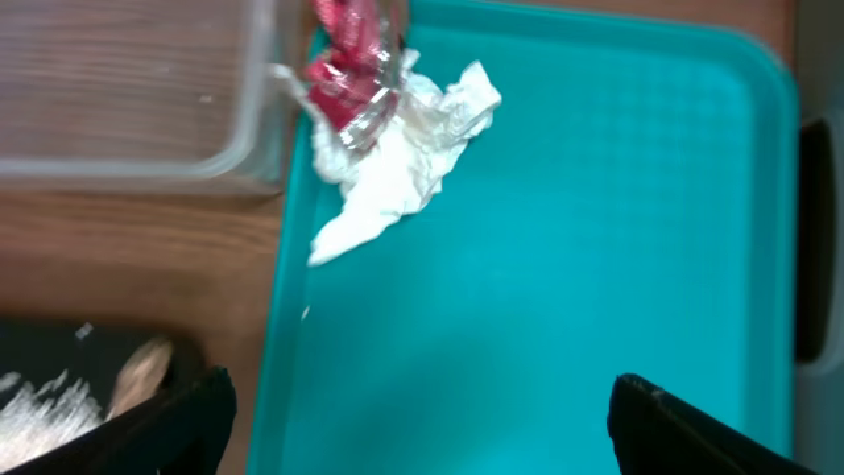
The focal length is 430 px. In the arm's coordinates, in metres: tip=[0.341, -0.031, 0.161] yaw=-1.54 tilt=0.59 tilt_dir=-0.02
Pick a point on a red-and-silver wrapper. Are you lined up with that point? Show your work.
Red-and-silver wrapper: pixel (346, 71)
Spot straight below the gripper: (412, 330)
Offset right in the image: about -0.037 m
Offset up in the image: about 0.139 m
Image right, in the arm's axes = (cos(yaw), sin(yaw)) = (cos(-1.54), sin(-1.54)) = (0.031, -1.000)
Image up, in the arm's axes = (-sin(yaw), cos(yaw)) = (1.000, 0.031)
Move = offset right * image right + offset up * image up = -0.037 * (0.031, -1.000) + 0.139 * (1.000, 0.031) = (0.138, 0.041) m
New position = tip + move = (0.341, -0.031) + (0.138, 0.041) = (0.479, 0.010) m
Length of the move = sqrt(0.138^2 + 0.041^2) = 0.144 m
Lined up (within 0.02 m)? 0.144 >= 0.02, so no
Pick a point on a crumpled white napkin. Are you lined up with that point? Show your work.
Crumpled white napkin: pixel (397, 158)
Spot straight below the gripper: (412, 330)
Offset right in the image: about -0.009 m
Offset up in the image: about 0.097 m
Image right, in the arm's axes = (cos(yaw), sin(yaw)) = (cos(-1.54), sin(-1.54)) = (0.031, -1.000)
Image up, in the arm's axes = (-sin(yaw), cos(yaw)) = (1.000, 0.031)
Move = offset right * image right + offset up * image up = -0.009 * (0.031, -1.000) + 0.097 * (1.000, 0.031) = (0.097, 0.012) m
New position = tip + move = (0.341, -0.031) + (0.097, 0.012) = (0.438, -0.019) m
Length of the move = sqrt(0.097^2 + 0.012^2) = 0.098 m
Lined up (within 0.02 m)? 0.098 >= 0.02, so no
